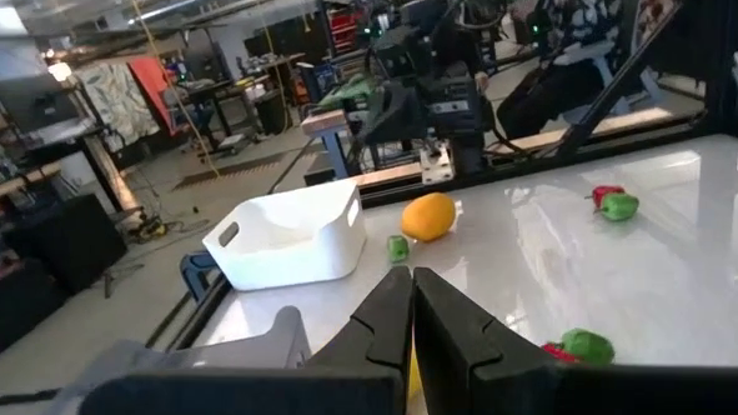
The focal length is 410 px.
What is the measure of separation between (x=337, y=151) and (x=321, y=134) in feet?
0.33

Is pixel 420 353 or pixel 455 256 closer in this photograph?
pixel 420 353

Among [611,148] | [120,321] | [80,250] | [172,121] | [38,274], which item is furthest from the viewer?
[172,121]

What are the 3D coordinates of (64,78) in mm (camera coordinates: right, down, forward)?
(-2631, -1114, 3541)

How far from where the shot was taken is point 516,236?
0.48 meters

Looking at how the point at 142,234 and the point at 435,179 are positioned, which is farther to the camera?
the point at 142,234

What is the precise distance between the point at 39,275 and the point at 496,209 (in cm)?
324.3

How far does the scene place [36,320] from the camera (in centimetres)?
264.4

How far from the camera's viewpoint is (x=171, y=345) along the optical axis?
453 mm

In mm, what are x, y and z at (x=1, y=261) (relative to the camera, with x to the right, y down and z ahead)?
(-2523, 375, 2798)

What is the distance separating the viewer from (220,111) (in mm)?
4851

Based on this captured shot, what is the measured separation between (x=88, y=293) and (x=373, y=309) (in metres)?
3.50

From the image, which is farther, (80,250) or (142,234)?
(142,234)

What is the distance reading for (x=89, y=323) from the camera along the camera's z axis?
8.119 ft

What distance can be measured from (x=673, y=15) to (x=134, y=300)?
2.92m

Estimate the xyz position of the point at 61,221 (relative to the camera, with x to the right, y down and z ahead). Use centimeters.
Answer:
(-217.7, 10.3, 288.2)

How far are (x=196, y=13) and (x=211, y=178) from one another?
178.5 cm

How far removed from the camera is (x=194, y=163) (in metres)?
4.90

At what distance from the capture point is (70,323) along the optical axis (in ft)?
8.35

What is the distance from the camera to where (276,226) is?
2.085 ft

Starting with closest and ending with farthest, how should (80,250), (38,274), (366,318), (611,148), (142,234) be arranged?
(366,318)
(611,148)
(38,274)
(80,250)
(142,234)

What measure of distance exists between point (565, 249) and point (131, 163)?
194.23 inches

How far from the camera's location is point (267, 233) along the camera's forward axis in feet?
2.07
